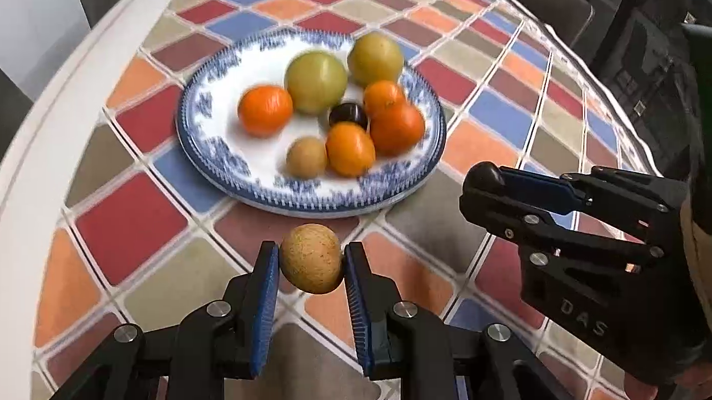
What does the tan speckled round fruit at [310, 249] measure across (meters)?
The tan speckled round fruit at [310, 249]: about 0.02 meters.
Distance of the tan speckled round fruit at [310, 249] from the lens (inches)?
4 inches, roughly.
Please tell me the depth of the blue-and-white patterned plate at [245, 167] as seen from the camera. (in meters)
Somewhere near 0.20 meters.
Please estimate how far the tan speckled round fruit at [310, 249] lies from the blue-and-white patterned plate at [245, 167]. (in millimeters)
Best guess: 110 millimeters.
